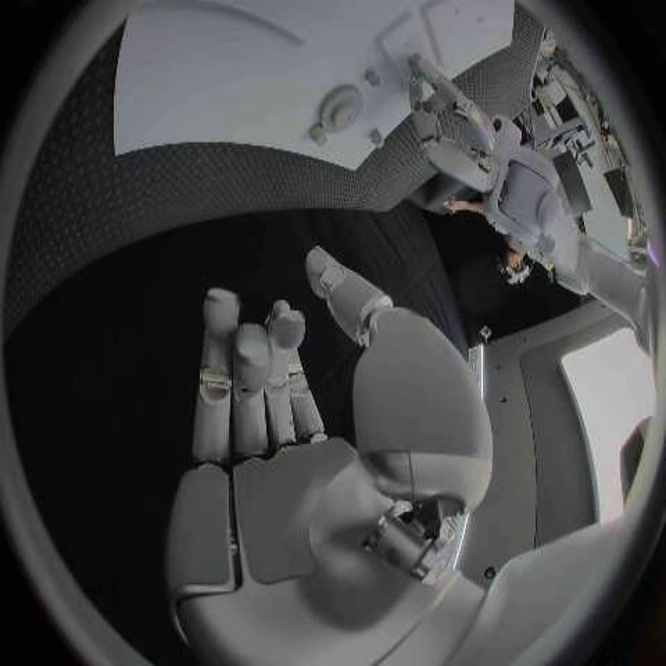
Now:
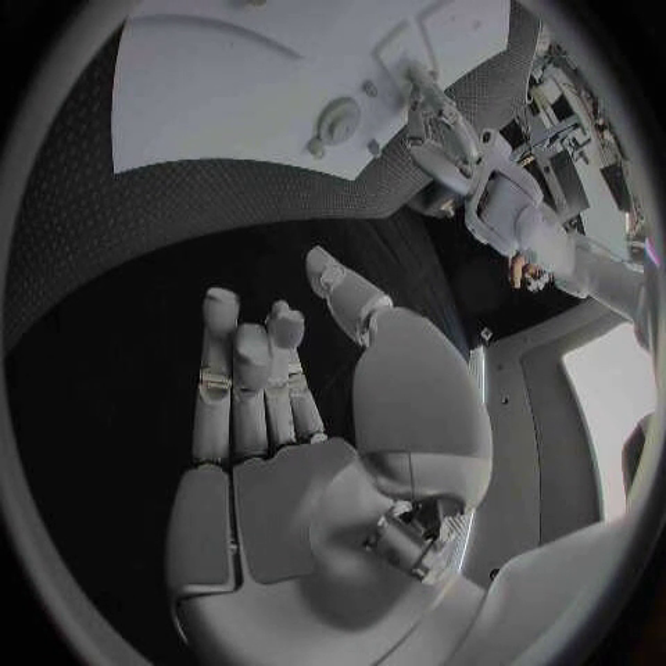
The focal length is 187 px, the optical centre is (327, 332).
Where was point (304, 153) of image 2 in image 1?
[305, 139]
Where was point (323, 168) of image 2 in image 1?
[325, 156]
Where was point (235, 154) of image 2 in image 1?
[236, 139]
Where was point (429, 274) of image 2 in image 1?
[429, 270]
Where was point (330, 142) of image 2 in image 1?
[332, 129]
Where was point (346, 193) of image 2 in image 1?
[347, 183]
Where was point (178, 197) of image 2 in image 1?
[178, 181]
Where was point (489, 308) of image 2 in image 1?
[489, 307]
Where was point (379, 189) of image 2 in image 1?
[381, 181]
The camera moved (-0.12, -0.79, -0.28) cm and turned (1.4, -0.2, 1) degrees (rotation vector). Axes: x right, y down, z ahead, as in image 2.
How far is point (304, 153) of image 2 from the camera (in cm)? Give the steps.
Match in image 1: (305, 139)
Lens distortion: small
Without the rotation = (305, 139) rotated by (-1.4, 0.2, -1) degrees = (303, 149)
Parallax in y = 149 - 153 = -4 px, too small to triangulate
Depth ≈ 21.8 cm
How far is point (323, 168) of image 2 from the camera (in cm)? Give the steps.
Match in image 1: (325, 156)
Lens distortion: too large to triangulate
Depth ≈ 27.1 cm
